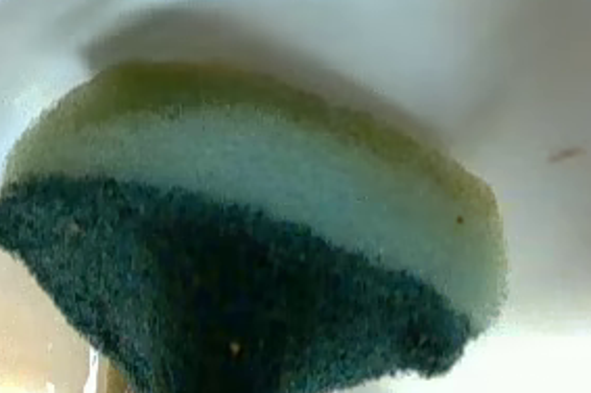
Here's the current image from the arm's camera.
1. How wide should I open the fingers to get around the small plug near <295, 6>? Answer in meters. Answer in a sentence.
I don't see any small plug in this image.
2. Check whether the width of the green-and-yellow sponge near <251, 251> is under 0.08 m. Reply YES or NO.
YES.
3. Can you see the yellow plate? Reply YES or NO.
NO.
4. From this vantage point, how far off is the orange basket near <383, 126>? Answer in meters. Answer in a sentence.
The camera can't see the orange basket from here.
